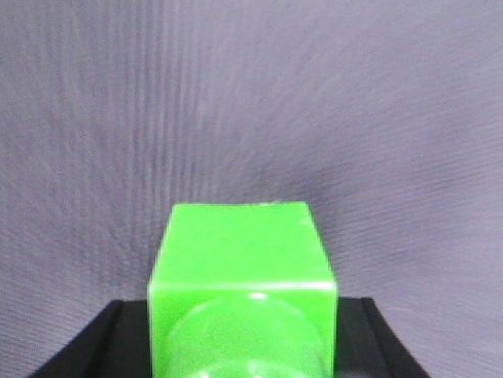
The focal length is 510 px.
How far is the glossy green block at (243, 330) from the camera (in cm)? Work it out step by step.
True span ≈ 3.1 cm
Edges: (150, 330), (334, 330)
Span in pixels = 334 - 150 = 184 px
Distance from the camera = focal length × true span / span in pixels = 510 × 3.1 / 184 = 8.6 cm
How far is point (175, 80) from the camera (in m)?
0.13
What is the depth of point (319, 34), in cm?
12.3
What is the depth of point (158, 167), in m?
0.13
